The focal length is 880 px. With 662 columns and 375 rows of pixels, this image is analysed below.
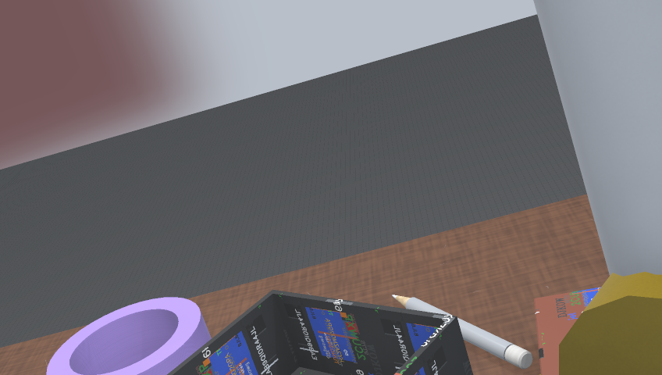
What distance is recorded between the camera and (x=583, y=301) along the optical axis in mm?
498

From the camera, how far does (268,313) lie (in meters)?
0.549

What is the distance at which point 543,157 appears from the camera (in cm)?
289.7

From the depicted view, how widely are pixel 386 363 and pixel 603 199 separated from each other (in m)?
0.264

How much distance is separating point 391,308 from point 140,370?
6.50 inches

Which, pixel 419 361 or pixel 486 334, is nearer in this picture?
pixel 419 361

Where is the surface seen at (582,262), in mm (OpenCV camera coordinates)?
(172, 51, 598)

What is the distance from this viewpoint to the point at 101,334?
0.615 metres

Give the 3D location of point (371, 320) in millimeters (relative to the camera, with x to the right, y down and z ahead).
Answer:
(23, 76, 503)

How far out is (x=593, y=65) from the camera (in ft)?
0.824

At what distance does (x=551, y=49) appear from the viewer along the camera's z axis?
0.881 feet

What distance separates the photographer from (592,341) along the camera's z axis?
28.0cm

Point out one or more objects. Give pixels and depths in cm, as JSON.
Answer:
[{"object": "pen", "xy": [477, 336], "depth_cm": 53.6}]

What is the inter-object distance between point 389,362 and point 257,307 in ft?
0.295

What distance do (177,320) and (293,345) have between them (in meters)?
0.091

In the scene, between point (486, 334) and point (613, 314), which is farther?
point (486, 334)

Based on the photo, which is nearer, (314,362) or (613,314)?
(613,314)

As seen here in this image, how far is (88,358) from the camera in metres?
0.607
